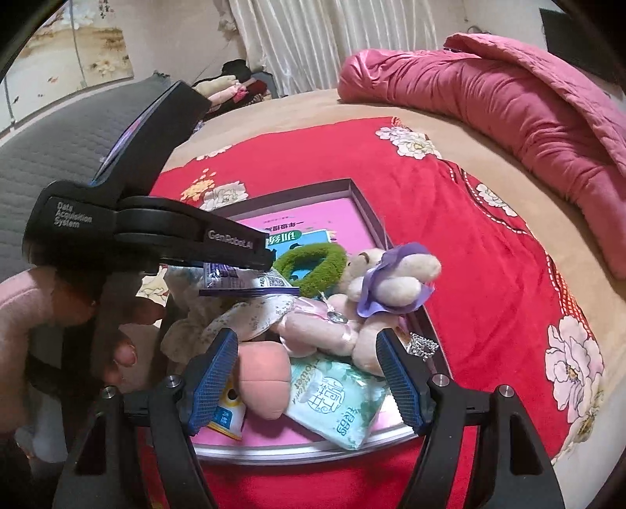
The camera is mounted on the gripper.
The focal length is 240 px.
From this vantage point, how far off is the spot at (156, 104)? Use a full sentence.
Looking through the camera, the spot at (156, 104) is about 0.075 m away.
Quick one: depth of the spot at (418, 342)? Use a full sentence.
The distance between the lens and the spot at (418, 342) is 0.137 m.
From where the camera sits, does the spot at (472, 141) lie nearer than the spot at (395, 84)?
yes
